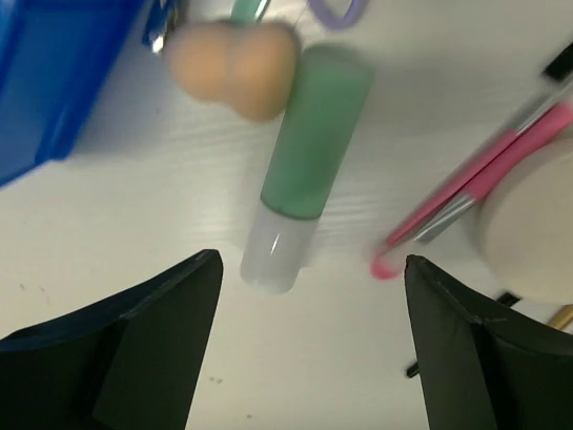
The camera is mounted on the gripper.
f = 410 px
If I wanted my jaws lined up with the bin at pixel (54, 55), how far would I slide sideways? 0.089 m to the left or so.
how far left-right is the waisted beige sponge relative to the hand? 0.032 m to the left, roughly.
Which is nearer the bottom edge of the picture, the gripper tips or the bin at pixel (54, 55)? The gripper tips are closer to the bottom edge than the bin at pixel (54, 55).
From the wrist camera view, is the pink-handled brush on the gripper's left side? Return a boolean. False
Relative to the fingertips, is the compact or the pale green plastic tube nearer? The pale green plastic tube — that one's closer.
